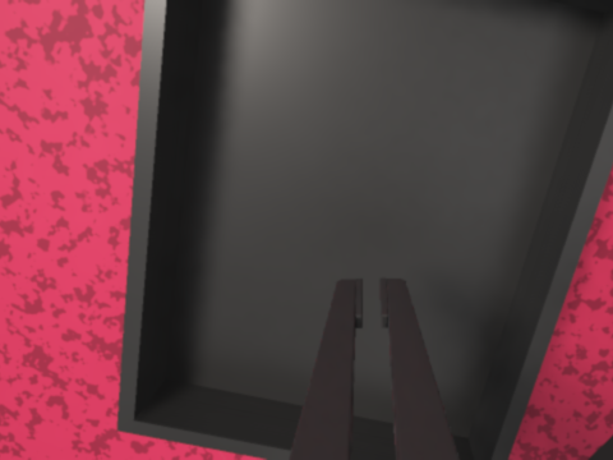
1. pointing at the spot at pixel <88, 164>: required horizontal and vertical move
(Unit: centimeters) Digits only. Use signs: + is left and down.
(+13.0, -1.0)
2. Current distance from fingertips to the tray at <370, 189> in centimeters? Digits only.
6.7
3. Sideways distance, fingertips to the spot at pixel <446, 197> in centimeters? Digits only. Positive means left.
-3.5
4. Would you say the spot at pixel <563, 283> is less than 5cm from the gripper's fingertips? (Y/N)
N
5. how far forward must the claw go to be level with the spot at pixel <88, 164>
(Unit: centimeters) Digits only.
7.6
